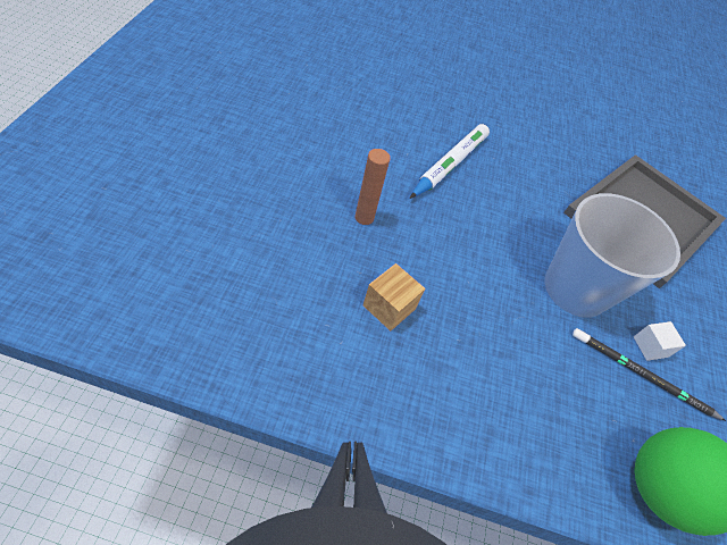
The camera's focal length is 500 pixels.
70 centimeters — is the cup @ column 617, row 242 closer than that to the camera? yep
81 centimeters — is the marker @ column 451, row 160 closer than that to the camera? yep
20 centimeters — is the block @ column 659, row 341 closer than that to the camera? nope
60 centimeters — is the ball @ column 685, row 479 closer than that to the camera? yep
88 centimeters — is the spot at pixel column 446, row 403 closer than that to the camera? yep
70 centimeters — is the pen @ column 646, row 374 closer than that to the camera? yep
